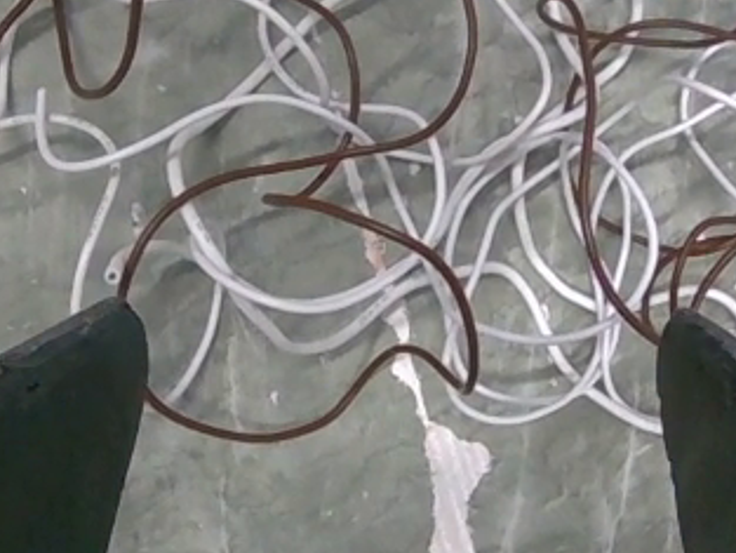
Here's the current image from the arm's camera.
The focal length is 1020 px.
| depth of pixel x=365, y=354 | 23.6 cm. |
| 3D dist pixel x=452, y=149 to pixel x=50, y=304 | 9.5 cm. |
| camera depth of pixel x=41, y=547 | 11.4 cm. |
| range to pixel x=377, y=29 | 23.1 cm. |
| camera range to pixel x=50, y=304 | 21.7 cm. |
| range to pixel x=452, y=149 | 23.8 cm. |
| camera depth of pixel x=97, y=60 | 21.6 cm. |
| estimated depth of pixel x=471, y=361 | 21.7 cm. |
